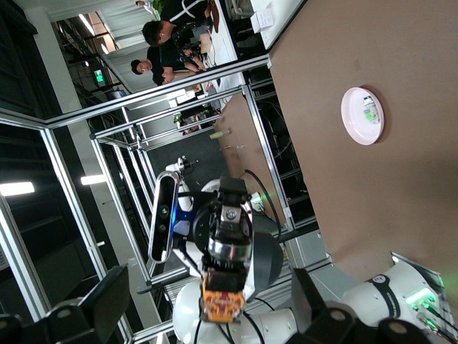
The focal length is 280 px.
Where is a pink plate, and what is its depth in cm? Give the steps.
Location: (356, 117)
Endpoints: (362, 88), (362, 144)
Size in pixels = 144 - 88 = 56 px
Physical size ≈ 18.0 cm
Depth = focal length * physical size / size in pixels = 280 * 18.0 / 56 = 90.0 cm
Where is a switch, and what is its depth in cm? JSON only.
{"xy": [222, 296], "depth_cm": 33.0}
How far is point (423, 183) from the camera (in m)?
0.736
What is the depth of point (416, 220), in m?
0.809
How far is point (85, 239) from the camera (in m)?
1.305
